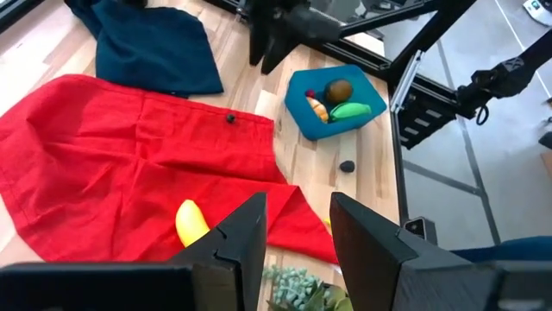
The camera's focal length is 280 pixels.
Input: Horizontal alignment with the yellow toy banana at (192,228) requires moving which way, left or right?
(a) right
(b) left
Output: (b)
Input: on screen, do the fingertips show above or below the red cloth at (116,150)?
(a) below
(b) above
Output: (a)
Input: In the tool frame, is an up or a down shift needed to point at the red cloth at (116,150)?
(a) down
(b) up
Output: (a)
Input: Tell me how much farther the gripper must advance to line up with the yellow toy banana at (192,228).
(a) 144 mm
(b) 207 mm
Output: (b)
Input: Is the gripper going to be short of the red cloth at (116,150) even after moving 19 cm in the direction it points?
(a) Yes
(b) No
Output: (a)
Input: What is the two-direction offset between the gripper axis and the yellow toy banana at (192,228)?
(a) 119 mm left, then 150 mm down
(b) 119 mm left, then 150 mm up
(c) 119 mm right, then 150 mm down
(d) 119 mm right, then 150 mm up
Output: (a)
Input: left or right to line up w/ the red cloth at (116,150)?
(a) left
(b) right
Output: (a)
